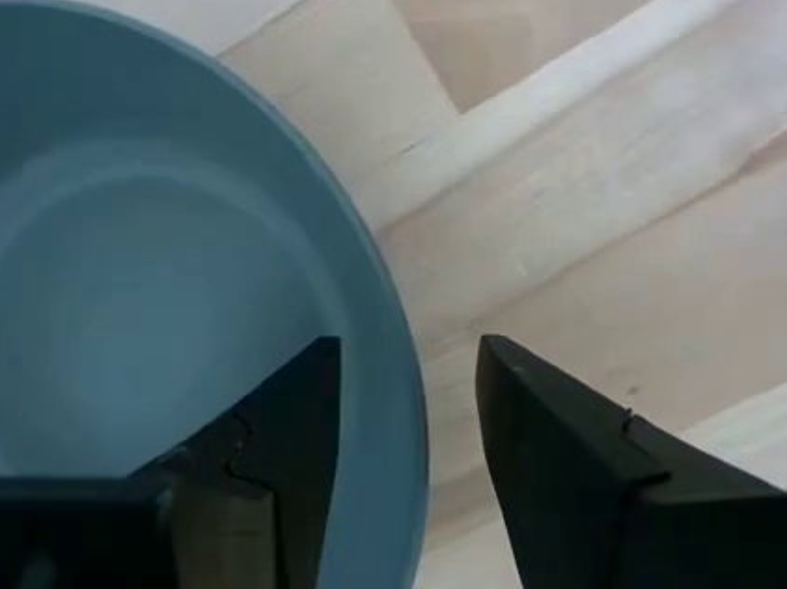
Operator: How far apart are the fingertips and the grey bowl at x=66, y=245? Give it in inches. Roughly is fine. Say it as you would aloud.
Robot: Four inches
